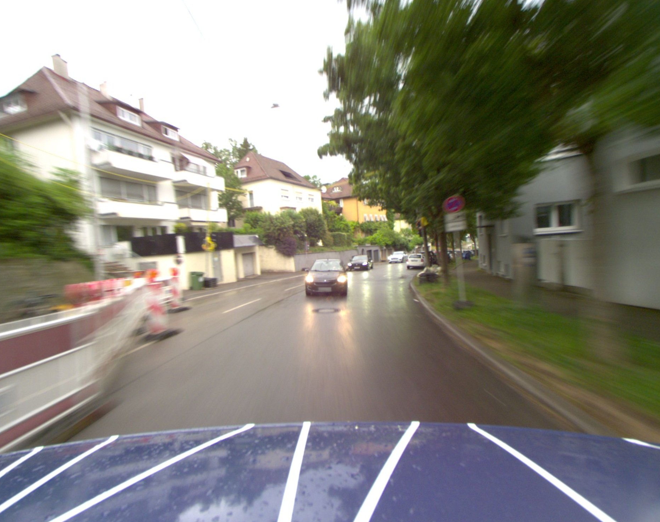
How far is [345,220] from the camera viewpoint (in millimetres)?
55616

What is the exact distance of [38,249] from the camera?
10037 mm

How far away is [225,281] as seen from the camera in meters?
20.8

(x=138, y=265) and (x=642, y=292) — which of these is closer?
(x=642, y=292)

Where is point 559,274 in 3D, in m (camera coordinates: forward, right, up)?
(10.37, 6.96, -0.40)

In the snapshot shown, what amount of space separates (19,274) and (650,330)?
51.6ft

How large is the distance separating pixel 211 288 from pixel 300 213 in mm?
19539

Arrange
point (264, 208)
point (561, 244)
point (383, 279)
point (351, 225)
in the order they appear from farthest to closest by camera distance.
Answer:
point (351, 225) > point (264, 208) > point (383, 279) > point (561, 244)

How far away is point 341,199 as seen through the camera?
61448 millimetres

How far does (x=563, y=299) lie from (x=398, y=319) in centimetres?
525

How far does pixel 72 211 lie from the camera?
10747mm

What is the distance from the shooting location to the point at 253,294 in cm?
1528

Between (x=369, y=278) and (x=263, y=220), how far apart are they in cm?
1611

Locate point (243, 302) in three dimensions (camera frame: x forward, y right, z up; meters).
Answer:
(12.43, -3.47, -1.63)

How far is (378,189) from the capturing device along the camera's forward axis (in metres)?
16.7

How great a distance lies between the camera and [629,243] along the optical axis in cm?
749

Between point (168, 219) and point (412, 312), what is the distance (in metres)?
17.8

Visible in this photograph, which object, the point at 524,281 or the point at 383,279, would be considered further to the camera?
the point at 383,279

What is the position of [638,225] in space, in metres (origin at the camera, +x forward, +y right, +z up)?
(7.23, 6.42, 0.75)

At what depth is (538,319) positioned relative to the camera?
225 inches

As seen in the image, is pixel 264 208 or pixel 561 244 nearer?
pixel 561 244

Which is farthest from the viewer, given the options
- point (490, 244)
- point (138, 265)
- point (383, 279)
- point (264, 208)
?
point (264, 208)

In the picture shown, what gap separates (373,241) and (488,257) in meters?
35.5
